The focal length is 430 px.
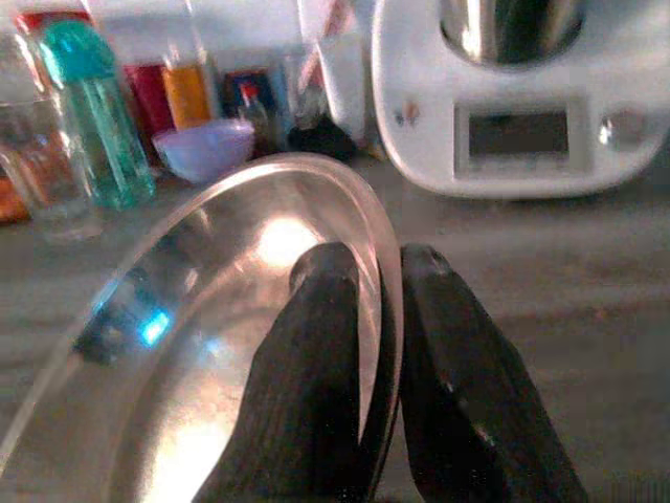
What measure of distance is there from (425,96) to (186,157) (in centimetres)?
30.3

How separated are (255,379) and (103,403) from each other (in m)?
0.146

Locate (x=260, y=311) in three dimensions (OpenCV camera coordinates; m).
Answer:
(-0.030, 0.026, 0.172)

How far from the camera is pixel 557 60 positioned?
40.0 centimetres

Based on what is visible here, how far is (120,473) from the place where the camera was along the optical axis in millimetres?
158

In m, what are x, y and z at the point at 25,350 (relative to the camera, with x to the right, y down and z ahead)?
(-0.202, 0.067, 0.276)

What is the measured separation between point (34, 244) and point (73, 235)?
4.3cm

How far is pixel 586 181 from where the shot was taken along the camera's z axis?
363 millimetres

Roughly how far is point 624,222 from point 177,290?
1.120 ft

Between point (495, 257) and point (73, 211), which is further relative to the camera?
point (73, 211)

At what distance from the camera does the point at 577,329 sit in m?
0.235

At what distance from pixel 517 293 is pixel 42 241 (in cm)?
46.9

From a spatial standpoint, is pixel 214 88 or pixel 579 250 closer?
pixel 579 250

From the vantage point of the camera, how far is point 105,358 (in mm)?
180

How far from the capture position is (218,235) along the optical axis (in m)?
0.185

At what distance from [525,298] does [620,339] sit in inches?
2.17

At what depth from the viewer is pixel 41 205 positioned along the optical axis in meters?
0.437

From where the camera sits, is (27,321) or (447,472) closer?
(447,472)

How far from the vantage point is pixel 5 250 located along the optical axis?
43.7 cm

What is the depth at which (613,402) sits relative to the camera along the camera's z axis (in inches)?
7.41

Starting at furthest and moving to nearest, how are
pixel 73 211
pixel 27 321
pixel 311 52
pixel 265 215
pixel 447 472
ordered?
pixel 311 52 → pixel 73 211 → pixel 27 321 → pixel 265 215 → pixel 447 472

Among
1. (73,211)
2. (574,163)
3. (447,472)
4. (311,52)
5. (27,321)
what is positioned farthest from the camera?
(311,52)

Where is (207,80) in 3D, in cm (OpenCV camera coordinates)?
(-19.3, -25.5, 64.1)
